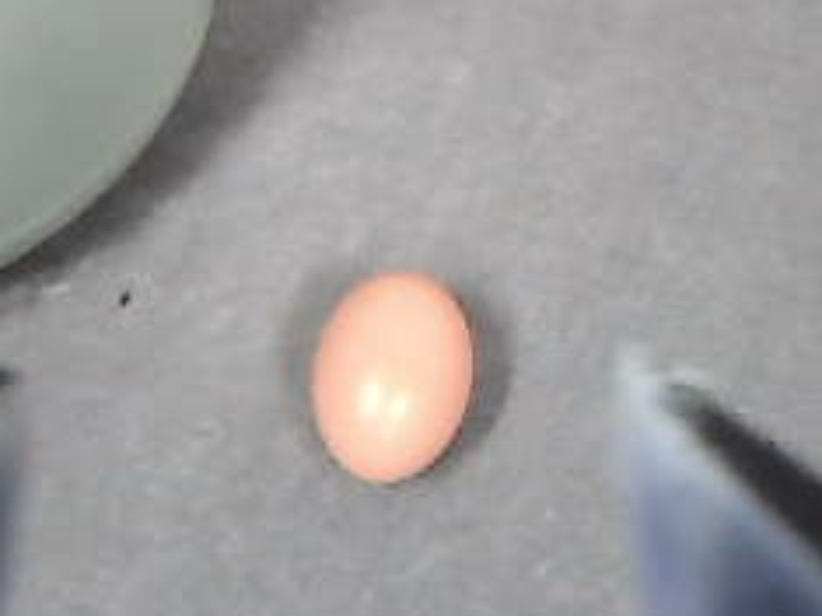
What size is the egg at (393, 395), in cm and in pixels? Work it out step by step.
Physical size: about 5.4 cm
Edge pixels: (393, 274), (393, 481)
Size in pixels = 481 - 274 = 207 px
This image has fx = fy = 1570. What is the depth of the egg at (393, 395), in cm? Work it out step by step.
Distance = focal length * physical size / size in pixels = 1570 * 5.4 / 207 = 41.0 cm
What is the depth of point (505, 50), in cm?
51.4
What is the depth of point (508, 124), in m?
0.496
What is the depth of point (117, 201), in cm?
49.0
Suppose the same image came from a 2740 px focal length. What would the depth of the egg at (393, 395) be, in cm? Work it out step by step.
Distance = focal length * physical size / size in pixels = 2740 * 5.4 / 207 = 71.5 cm
